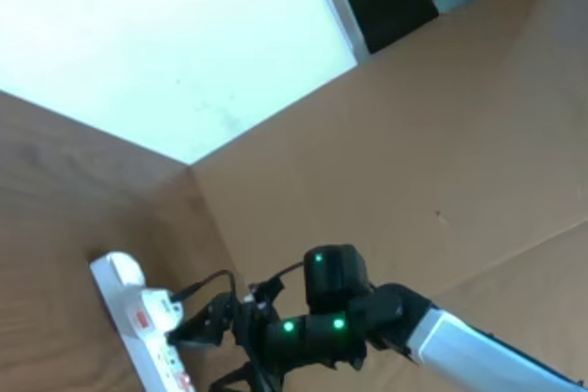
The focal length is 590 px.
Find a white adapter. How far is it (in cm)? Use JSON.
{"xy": [146, 313], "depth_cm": 61.0}
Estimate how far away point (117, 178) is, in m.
0.799
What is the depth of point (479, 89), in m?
0.939
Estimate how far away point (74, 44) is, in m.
0.628
